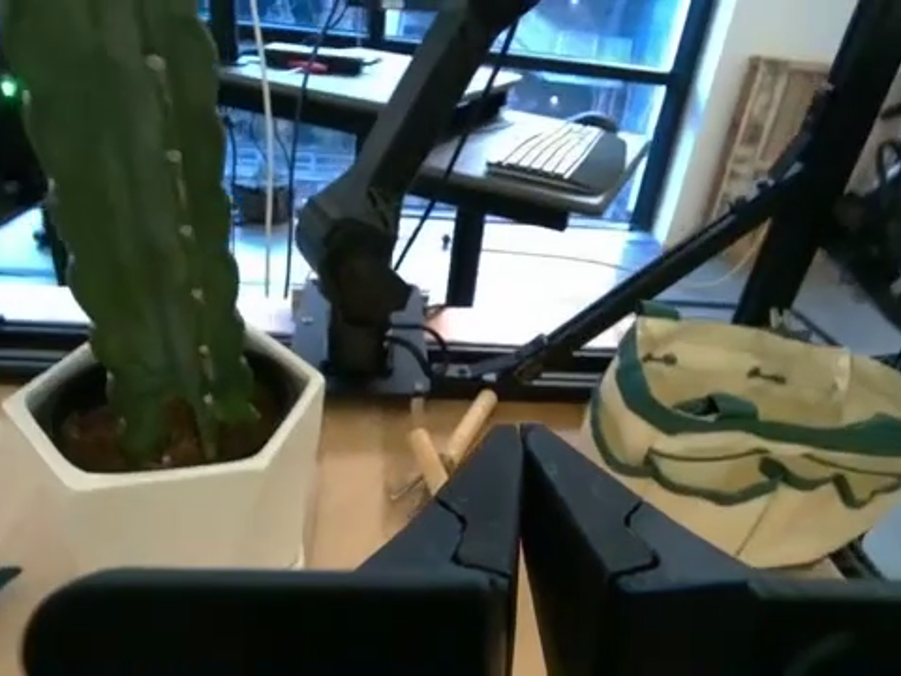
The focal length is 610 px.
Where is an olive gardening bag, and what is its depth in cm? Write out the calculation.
Position in the image: (753, 442)
Edges: (616, 357), (893, 505)
Apparent span = √((893 - 616)² + (505 - 357)²) = 314 px
Real span ≈ 18.9 cm
Depth = focal length · real span / apparent span = 610 · 18.9 / 314 = 36.7 cm
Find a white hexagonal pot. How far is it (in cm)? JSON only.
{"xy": [160, 442], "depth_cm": 29.0}
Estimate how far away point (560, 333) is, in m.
0.542
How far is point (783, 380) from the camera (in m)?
0.420
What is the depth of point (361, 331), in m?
0.514
